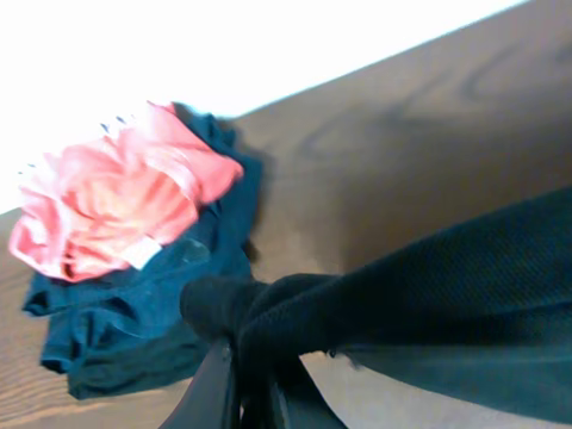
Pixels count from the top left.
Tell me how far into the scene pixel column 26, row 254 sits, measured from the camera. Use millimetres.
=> 399 millimetres, roughly.
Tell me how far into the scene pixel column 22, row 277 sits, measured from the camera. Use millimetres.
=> 570 millimetres, roughly.
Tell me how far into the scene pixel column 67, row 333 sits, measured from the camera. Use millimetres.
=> 364 millimetres, roughly.
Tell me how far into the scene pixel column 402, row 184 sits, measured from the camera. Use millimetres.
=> 456 millimetres, roughly.
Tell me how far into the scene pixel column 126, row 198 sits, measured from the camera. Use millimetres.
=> 397 millimetres, roughly.
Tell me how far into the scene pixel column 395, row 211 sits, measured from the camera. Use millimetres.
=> 445 millimetres, roughly.
